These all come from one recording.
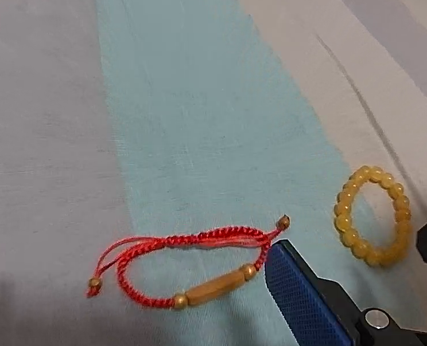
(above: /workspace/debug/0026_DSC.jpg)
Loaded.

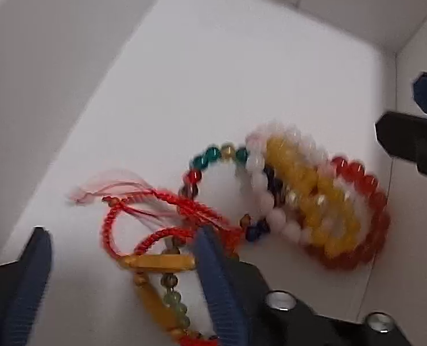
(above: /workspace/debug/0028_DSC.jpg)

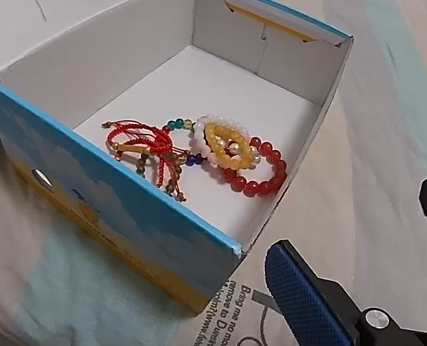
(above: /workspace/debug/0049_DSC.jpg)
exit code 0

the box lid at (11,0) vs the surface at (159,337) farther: the box lid at (11,0)
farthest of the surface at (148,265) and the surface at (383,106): the surface at (383,106)
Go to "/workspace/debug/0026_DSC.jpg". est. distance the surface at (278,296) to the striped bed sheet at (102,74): 0.190 m
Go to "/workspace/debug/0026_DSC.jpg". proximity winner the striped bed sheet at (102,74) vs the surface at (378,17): the striped bed sheet at (102,74)
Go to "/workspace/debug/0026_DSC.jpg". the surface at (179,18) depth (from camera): 0.288 m
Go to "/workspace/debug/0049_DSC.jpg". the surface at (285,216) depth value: 0.354 m
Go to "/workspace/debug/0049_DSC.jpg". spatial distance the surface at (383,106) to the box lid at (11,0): 0.627 m
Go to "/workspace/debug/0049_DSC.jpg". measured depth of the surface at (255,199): 0.358 m
